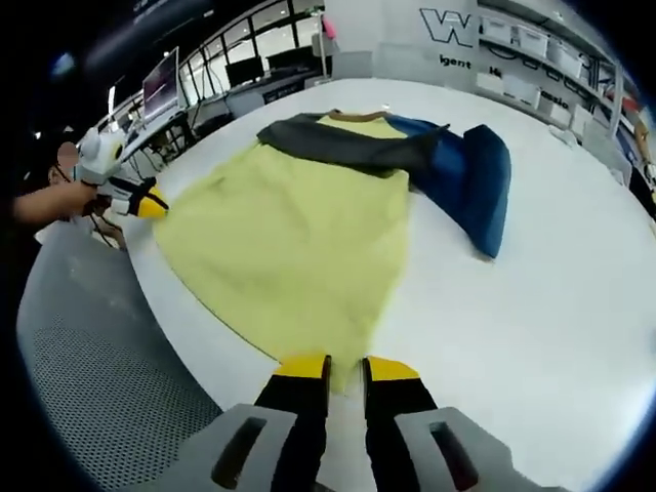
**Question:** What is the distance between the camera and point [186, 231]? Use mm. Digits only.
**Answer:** 219

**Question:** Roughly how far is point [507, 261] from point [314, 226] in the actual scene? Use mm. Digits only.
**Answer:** 176

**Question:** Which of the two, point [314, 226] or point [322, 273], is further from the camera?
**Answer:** point [314, 226]

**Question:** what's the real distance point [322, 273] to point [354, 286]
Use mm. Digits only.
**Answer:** 26

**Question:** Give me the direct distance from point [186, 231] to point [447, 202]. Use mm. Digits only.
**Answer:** 300

